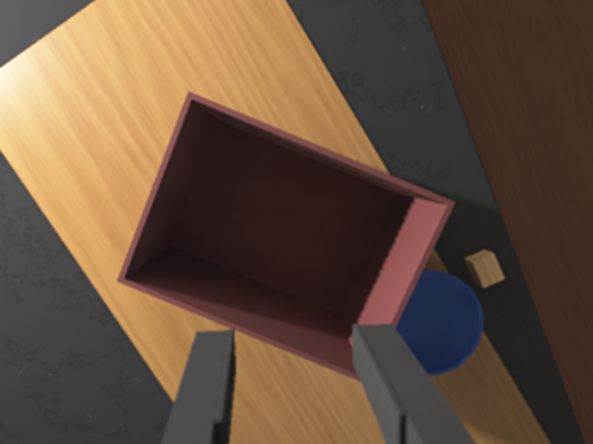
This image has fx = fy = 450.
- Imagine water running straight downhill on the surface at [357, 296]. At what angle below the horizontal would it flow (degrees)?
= 89
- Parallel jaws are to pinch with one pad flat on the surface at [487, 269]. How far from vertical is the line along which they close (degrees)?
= 1
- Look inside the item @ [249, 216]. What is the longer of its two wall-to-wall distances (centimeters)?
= 16.5
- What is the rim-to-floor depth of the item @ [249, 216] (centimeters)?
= 12.3
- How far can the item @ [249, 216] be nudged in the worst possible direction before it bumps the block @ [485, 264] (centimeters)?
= 7.8
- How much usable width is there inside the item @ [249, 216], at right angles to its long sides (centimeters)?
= 11.9
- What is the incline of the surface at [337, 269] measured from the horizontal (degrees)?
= 0
